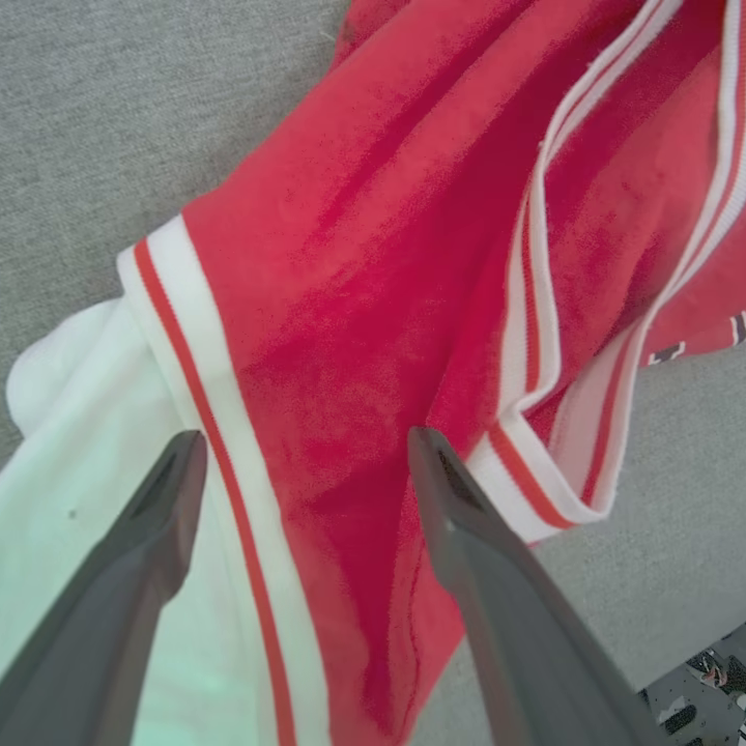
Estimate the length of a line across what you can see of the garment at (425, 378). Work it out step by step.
Actual size: about 12.7 cm
Edge pixels: (221, 186), (579, 523)
Size in pixels = sqrt((579 - 221)^2 + (523 - 186)^2) = 492 px
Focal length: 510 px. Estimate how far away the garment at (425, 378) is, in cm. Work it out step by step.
Depth = focal length * actual size / size in pixels = 510 * 12.7 / 492 = 13.2 cm
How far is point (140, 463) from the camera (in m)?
0.14
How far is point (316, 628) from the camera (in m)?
0.16
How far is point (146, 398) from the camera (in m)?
0.14
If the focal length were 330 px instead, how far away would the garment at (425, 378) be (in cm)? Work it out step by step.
Depth = focal length * actual size / size in pixels = 330 * 12.7 / 492 = 8.5 cm
